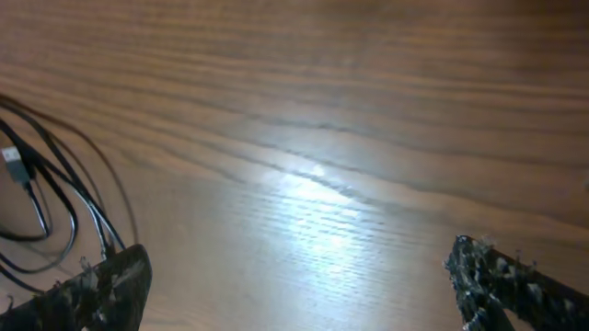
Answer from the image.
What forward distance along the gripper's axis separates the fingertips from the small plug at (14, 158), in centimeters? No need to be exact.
About 19cm.
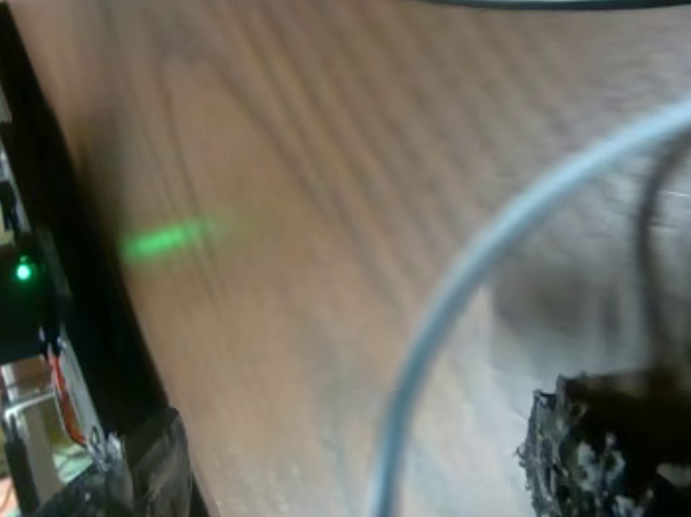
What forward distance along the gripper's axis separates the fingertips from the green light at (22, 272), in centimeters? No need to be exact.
About 21cm.
